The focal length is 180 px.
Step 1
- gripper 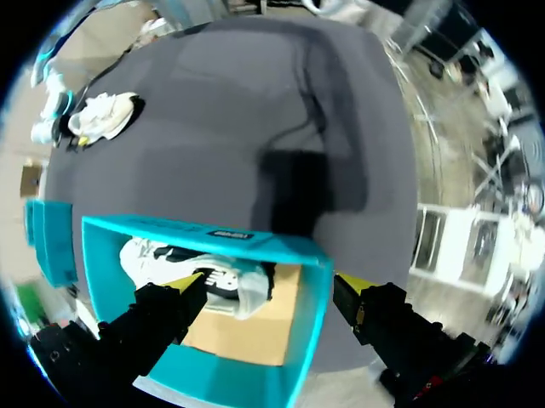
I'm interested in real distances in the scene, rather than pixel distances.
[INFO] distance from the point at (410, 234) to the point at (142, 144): 23.8 inches
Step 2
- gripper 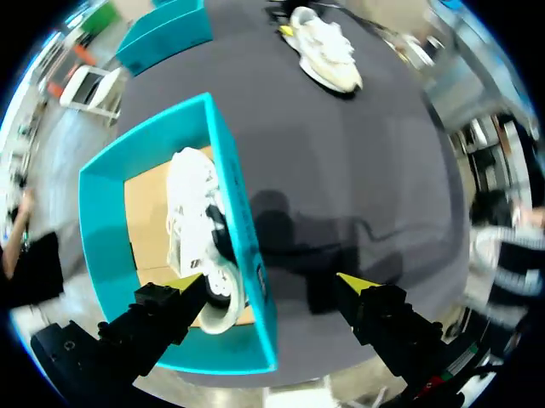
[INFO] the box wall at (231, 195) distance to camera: 7.5 inches
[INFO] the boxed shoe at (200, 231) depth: 8.5 inches
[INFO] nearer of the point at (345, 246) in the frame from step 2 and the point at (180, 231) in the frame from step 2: the point at (180, 231) in the frame from step 2
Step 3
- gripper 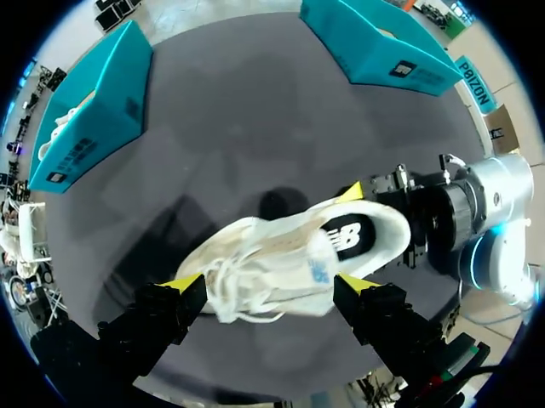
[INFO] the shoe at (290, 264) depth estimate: 5.9 inches
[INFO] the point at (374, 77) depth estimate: 9.4 inches
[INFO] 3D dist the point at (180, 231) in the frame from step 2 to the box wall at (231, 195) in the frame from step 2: 3.5 inches
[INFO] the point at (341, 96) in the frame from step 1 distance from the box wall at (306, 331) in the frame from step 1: 15.9 inches
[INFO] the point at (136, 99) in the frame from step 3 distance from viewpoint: 8.6 inches
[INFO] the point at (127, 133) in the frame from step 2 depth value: 7.4 inches
